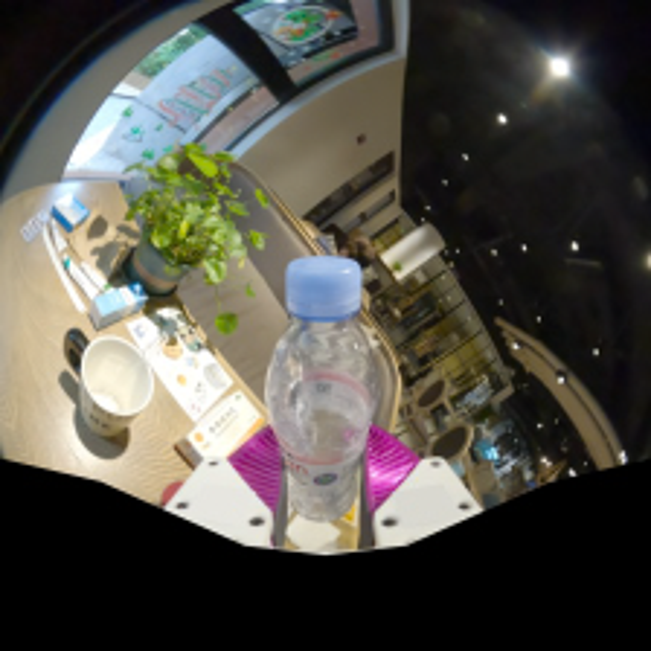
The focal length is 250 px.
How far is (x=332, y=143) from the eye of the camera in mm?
1981

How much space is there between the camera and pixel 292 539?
34.0 cm

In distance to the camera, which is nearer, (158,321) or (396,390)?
(158,321)

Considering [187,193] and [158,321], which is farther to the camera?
[158,321]

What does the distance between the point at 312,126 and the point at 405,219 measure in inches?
193.04

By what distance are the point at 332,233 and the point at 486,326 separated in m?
4.302

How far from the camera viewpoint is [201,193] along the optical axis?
0.368m

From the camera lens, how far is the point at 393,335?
620.0cm

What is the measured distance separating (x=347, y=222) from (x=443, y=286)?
286.2cm

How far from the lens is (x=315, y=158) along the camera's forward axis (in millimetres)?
2074

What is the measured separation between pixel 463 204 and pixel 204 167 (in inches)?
170.73

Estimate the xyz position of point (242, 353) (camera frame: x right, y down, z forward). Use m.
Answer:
(-0.326, 0.112, 0.940)

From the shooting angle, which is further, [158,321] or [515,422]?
[515,422]

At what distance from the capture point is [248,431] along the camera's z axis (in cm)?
39.5

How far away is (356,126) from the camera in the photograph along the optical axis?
1.863m

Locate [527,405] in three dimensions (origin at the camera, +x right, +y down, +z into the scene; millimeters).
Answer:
(4988, 2024, 4535)

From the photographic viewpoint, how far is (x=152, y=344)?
1.237 feet

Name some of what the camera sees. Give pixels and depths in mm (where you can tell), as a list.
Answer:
- light table (65,326)
- potted green plant (190,219): 336 mm
- pale blue cap (324,286)
- white cup (117,376): 217 mm
- clear plastic water bottle (324,393)
